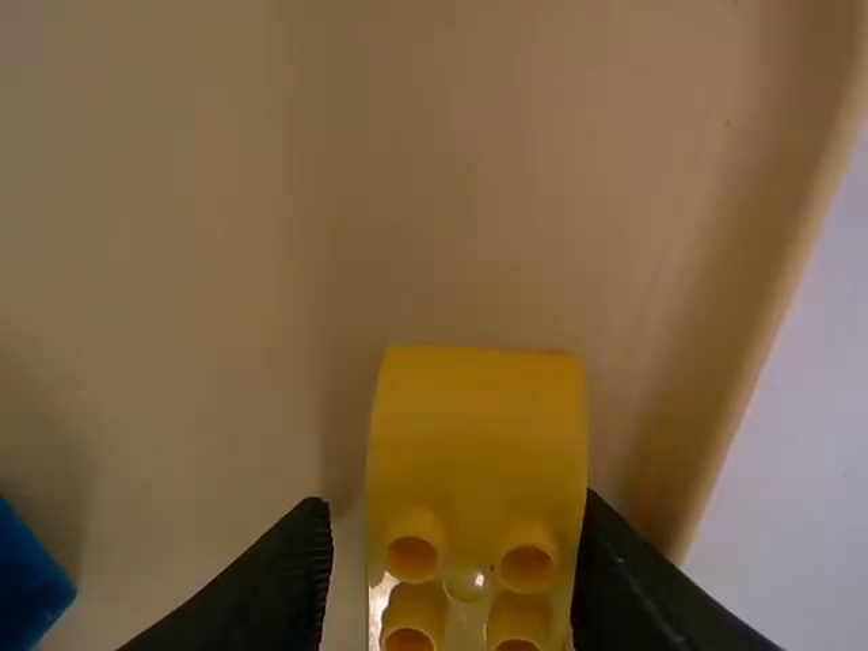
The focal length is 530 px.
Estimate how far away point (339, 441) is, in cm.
10.0
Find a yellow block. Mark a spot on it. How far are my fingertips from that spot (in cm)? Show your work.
Where the fingertips would meet: pixel (448, 522), depth ~ 9.5 cm
Yellow block: pixel (478, 455), depth ~ 7.7 cm
Ahead = object depth - fingertip depth = 7.7 - 9.5 = -1.8 cm
Right of the fingertips ~ 0.4 cm
Down from the fingertips ~ -1.6 cm
Distance = sqrt(ahead**2 + right**2 + down**2) = sqrt((-1.8)**2 + 0.4**2 + (-1.6)**2) = 2.4 cm
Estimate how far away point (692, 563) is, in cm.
10.2
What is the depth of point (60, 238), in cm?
9.5
